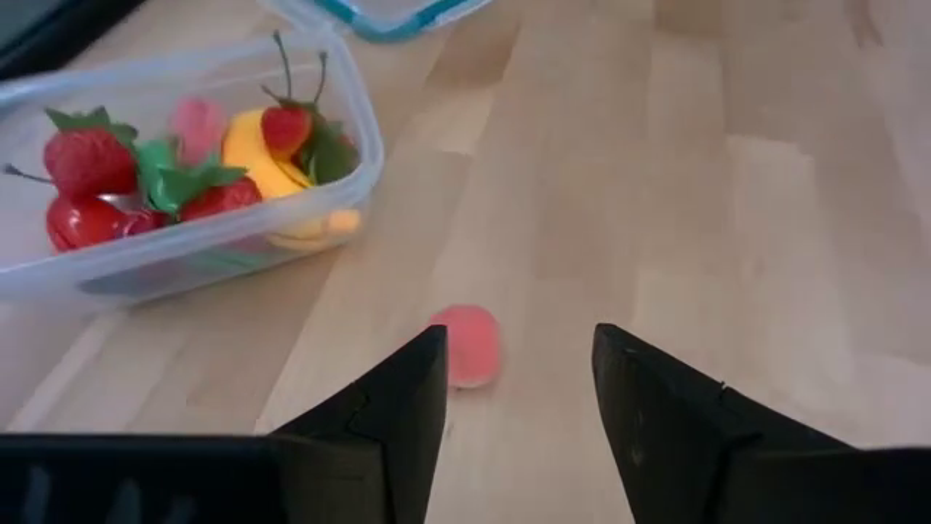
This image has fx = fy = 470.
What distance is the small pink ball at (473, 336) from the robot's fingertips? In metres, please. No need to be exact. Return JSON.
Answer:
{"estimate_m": 0.07}
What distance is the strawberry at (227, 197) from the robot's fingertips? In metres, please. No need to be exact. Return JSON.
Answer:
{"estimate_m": 0.15}
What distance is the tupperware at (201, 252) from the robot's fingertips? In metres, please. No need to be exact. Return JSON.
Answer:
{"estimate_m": 0.15}
